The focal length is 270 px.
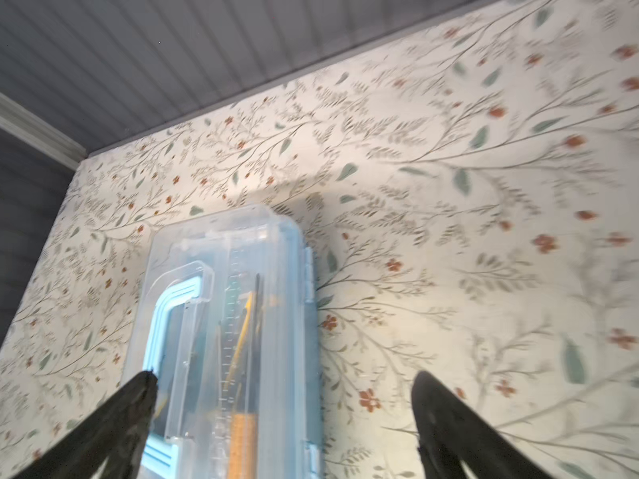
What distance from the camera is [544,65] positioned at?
33.3cm

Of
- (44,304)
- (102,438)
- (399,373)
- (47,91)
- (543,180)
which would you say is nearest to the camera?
(102,438)

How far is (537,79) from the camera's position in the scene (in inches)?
13.00

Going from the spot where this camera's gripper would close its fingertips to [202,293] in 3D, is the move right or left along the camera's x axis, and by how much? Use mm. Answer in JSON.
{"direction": "left", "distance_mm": 88}

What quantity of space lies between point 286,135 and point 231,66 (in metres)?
0.205

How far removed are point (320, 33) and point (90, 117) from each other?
1.879ft

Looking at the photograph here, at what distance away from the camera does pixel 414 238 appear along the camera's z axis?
0.308 meters

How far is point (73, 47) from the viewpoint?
43.8cm

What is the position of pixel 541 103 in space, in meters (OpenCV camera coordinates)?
(0.234, -0.137, 0.319)

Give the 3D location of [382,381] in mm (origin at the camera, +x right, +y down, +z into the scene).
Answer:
(58, 126, 268)

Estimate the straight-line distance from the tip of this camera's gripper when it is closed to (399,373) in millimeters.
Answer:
204

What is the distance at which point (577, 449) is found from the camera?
0.723ft

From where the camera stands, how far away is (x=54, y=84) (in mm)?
499

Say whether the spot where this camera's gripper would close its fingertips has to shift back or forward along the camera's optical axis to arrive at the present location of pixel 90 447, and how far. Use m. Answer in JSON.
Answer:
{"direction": "back", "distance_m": 0.036}

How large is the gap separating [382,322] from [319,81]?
37.0 cm

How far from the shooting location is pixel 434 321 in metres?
0.274

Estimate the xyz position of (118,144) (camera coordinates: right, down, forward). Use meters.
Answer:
(-0.507, -0.225, 0.610)

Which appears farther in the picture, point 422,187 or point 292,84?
point 292,84

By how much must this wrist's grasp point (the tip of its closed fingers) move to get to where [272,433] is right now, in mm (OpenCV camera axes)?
(-21, 82, 99)

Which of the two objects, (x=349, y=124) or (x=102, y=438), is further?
(x=349, y=124)

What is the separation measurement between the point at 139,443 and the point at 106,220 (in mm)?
588

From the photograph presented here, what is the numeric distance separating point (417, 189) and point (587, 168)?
14.2cm

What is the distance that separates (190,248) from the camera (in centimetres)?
24.1

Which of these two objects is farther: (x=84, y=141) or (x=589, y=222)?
(x=84, y=141)

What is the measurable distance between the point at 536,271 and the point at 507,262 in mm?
21

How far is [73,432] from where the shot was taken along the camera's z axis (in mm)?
60

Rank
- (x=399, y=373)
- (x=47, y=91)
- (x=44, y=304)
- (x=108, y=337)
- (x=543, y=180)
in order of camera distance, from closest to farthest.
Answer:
(x=399, y=373) < (x=543, y=180) < (x=108, y=337) < (x=44, y=304) < (x=47, y=91)
